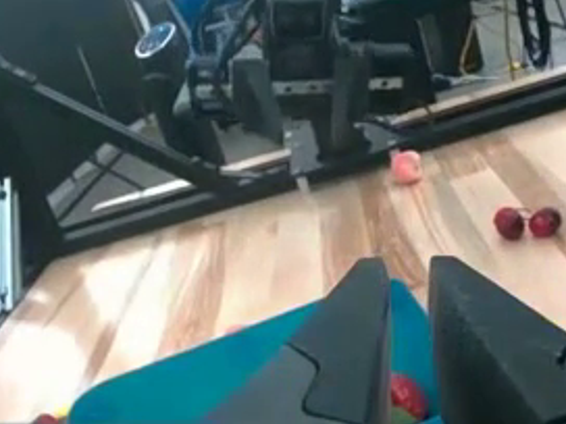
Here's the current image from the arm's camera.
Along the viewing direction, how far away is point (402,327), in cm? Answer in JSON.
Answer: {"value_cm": 36}
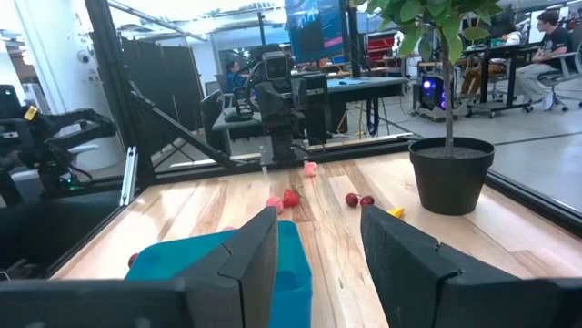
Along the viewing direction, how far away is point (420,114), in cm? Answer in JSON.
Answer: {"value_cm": 463}
